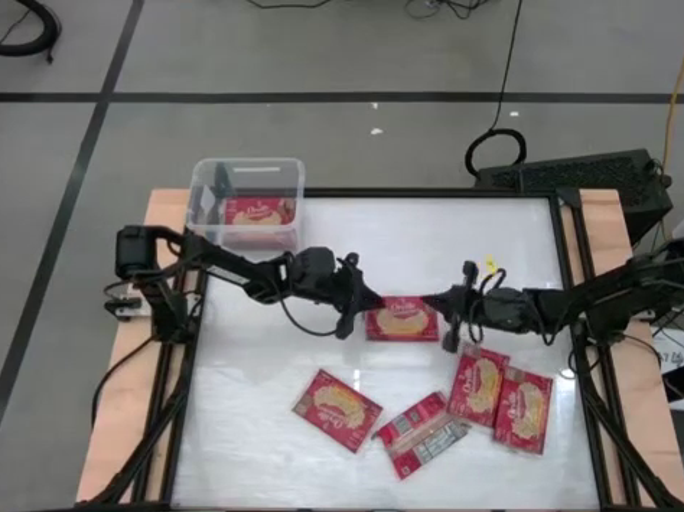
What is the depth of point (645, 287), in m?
0.693
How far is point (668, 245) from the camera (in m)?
0.701
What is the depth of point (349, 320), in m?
0.899
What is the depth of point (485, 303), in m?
0.867
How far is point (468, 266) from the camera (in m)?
0.905
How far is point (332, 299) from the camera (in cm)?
92.5
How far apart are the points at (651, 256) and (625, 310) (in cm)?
17.3
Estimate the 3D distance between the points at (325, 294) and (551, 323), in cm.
42.7
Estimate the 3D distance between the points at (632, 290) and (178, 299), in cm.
82.0
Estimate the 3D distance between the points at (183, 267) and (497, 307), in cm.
51.7
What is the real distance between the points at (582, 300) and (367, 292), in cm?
41.3
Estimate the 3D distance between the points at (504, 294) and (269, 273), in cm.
43.0
